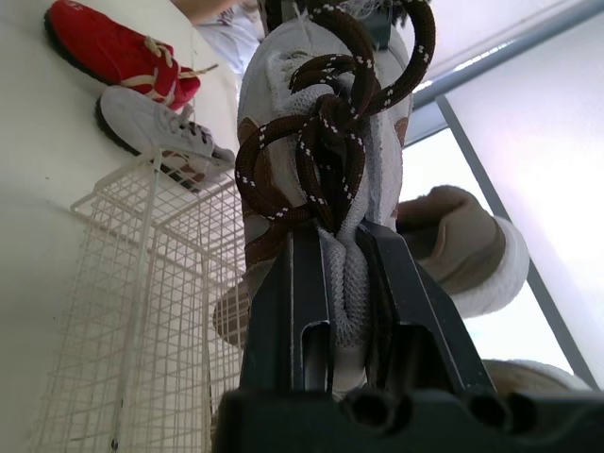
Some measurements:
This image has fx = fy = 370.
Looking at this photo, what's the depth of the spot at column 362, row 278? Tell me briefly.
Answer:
The spot at column 362, row 278 sits 74 millimetres from the camera.
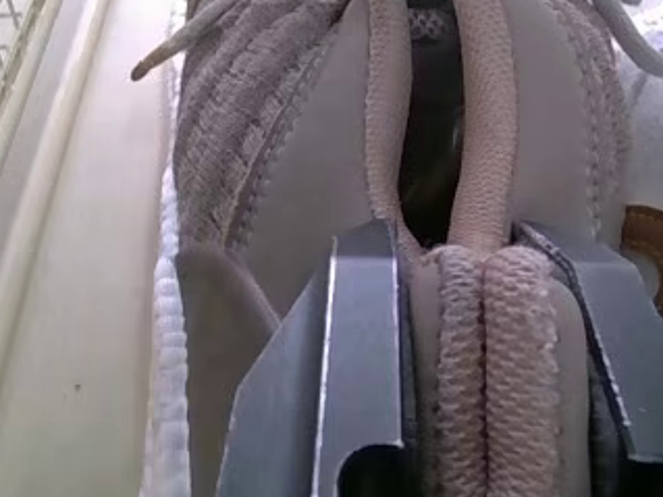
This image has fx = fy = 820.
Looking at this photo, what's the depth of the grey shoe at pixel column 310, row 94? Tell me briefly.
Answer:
The grey shoe at pixel column 310, row 94 sits 108 millimetres from the camera.
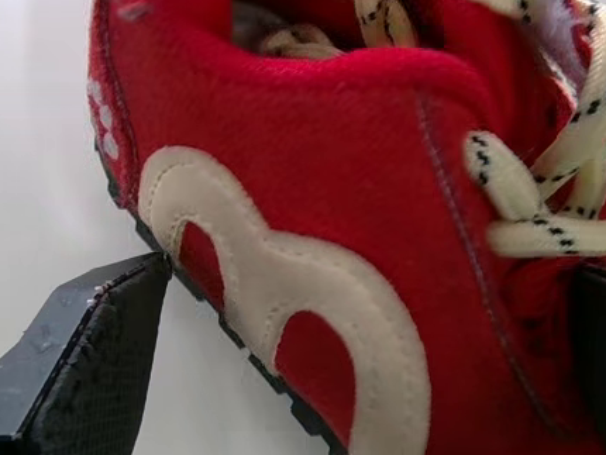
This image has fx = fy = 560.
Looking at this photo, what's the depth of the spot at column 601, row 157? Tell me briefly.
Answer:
The spot at column 601, row 157 sits 77 millimetres from the camera.
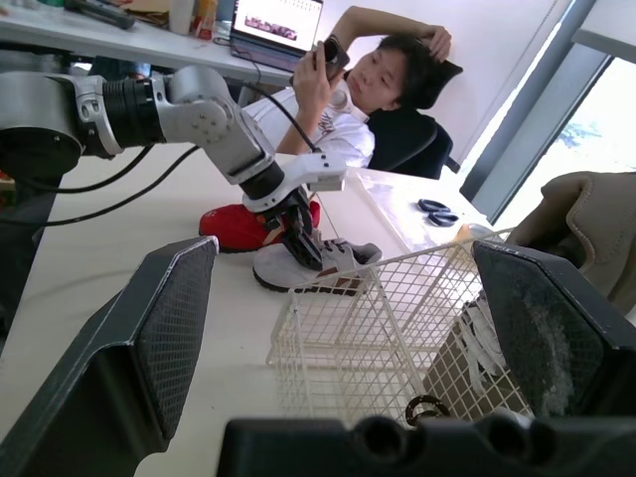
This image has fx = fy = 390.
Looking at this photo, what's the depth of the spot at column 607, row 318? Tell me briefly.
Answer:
The spot at column 607, row 318 sits 63 millimetres from the camera.
